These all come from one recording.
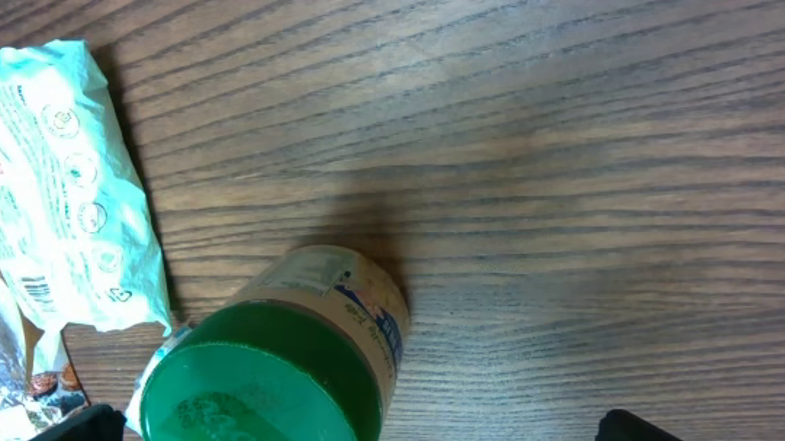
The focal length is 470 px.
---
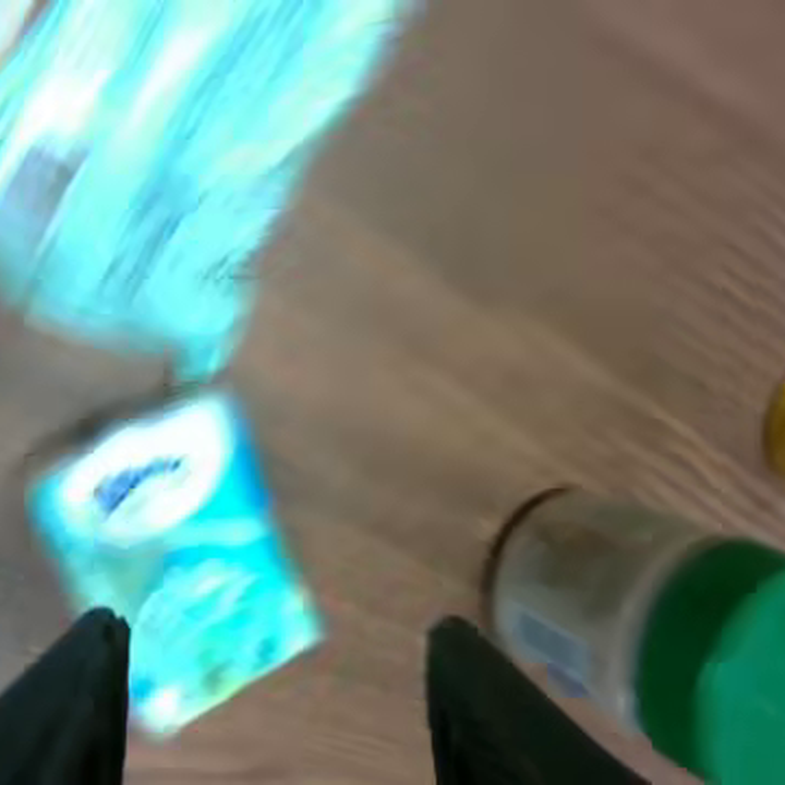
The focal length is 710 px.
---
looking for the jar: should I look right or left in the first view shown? left
